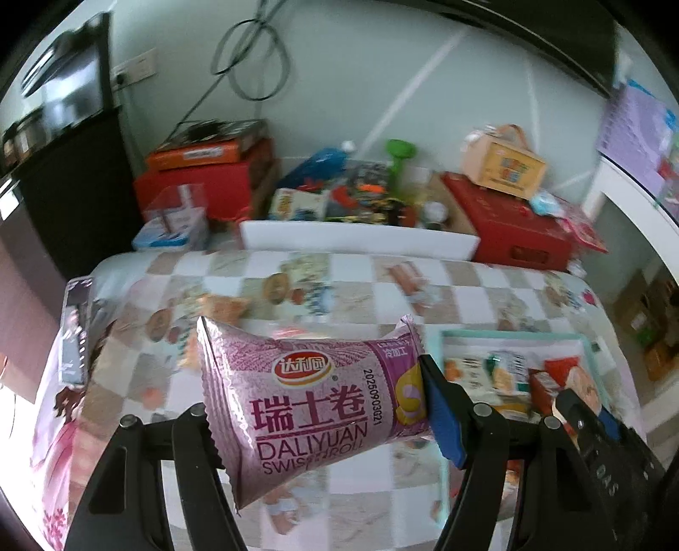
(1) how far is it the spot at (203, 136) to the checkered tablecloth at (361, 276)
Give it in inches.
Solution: 17.1 inches.
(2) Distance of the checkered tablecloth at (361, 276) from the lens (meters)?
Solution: 0.366 meters.
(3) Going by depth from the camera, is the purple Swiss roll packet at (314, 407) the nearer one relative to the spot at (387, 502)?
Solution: Yes.
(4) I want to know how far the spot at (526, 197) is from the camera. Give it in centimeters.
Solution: 53.6 centimeters.
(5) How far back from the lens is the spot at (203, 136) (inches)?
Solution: 16.5 inches.
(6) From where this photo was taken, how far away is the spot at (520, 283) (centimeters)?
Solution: 38.3 centimeters.
